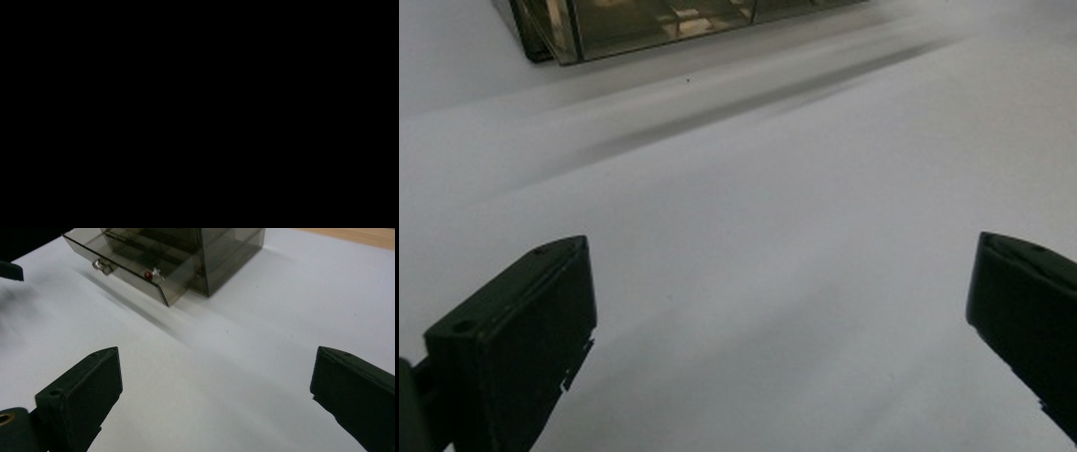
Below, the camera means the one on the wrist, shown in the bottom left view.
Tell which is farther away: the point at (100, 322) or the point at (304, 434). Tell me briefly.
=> Probably the point at (100, 322).
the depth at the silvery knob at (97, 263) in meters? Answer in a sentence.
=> The camera is 0.258 meters from the silvery knob at (97, 263).
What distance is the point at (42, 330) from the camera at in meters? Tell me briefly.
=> 0.279 meters from the camera.
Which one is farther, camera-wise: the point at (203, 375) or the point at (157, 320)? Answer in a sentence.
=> It's the point at (157, 320).
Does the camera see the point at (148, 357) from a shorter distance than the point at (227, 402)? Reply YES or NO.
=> NO
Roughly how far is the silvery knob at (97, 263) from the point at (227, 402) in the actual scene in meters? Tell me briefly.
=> Straight line: 0.232 meters.
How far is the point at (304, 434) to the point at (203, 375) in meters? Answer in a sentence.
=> That's roughly 0.098 meters.
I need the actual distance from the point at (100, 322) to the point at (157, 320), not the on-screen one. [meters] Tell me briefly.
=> 0.080 meters
